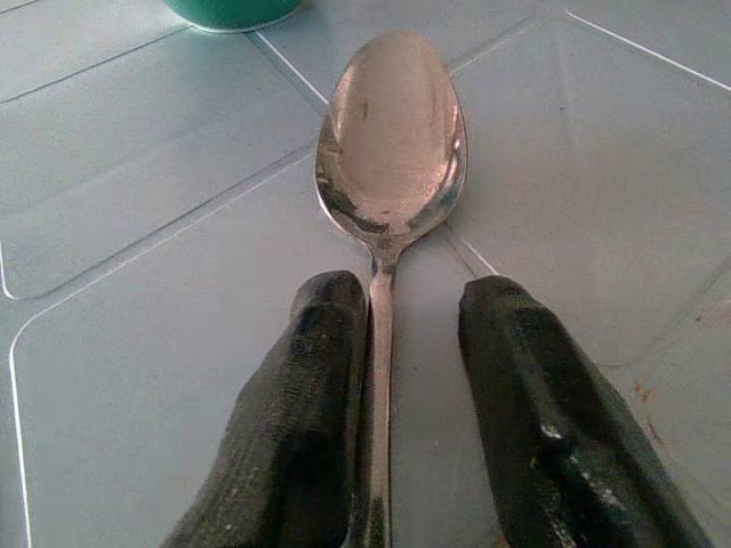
Q1. Compute the depth of pixel (65, 275) in camera coordinates.
A1. Maybe 11.6 centimetres.

Q2. From the camera's point of view, is pixel (182, 319) or the steel spoon at (391, 126) farther away?
A2. The steel spoon at (391, 126) is further away.

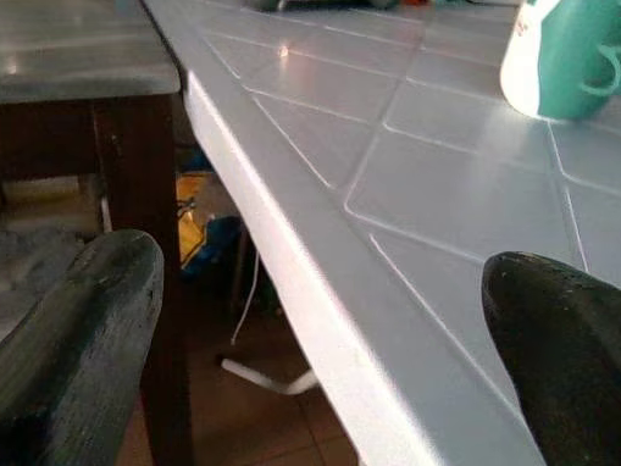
Q3. Compute the depth of the mug at (575, 38) in camera coordinates.
A3. Maybe 30.3 centimetres.

Q4. From the camera's point of view, is pixel (258, 229) or pixel (587, 172) farther away?
A4. Pixel (587, 172) is further away.

